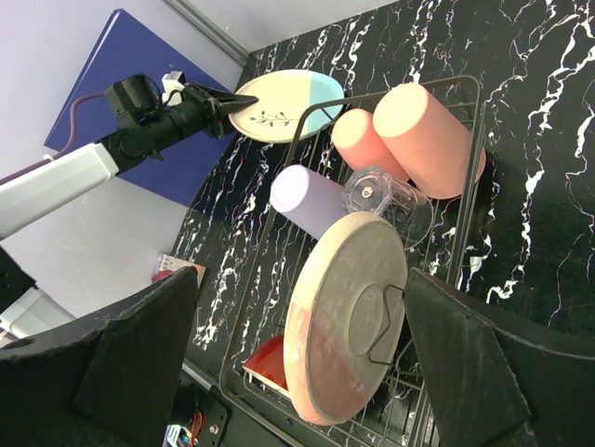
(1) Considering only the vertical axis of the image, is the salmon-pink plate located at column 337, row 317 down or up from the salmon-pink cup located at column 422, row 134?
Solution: Down
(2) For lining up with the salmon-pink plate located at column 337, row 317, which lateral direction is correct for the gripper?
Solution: Right
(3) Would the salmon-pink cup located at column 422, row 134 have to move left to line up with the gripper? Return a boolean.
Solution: True
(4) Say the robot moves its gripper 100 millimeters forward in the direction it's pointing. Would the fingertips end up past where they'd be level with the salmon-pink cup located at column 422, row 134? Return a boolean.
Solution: False
